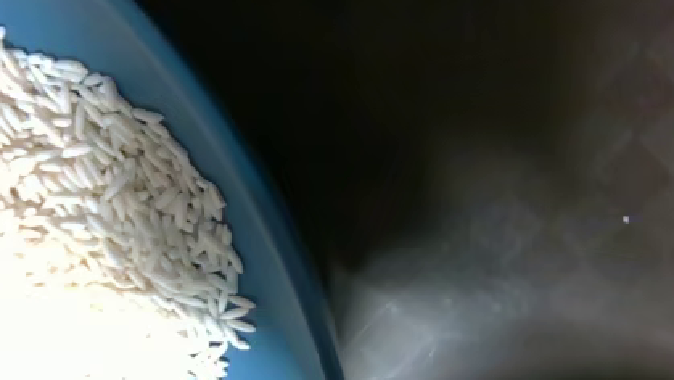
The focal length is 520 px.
| depth to pixel (666,134) (inches) | 4.3 |
| pixel (668,84) range from camera (inches) | 4.2 |
| pixel (666,134)–pixel (668,84) distance (inches) | 0.4 |
| pixel (669,348) depth (from camera) (inches) | 4.6 |
| depth to pixel (649,364) (inches) | 4.7 |
| pixel (669,348) ↔ pixel (489,119) distance (inches) | 2.7 |
| lens-to-pixel (26,171) distance (inches) | 4.3 |
| distance camera to pixel (50,103) (inches) | 4.2 |
